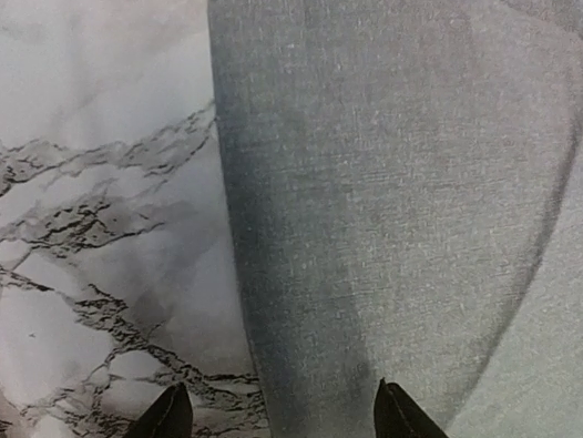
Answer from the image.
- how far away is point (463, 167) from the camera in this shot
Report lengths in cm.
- Point (463, 167) sits about 10.6 centimeters away.
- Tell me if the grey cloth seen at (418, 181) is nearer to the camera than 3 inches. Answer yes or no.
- No.
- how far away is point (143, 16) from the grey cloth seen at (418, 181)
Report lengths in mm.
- I get 95 millimeters.
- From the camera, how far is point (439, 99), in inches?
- Estimated at 4.1 inches.
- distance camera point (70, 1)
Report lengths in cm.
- 9.0 centimeters from the camera.
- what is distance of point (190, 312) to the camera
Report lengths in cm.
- Approximately 10.3 centimeters.
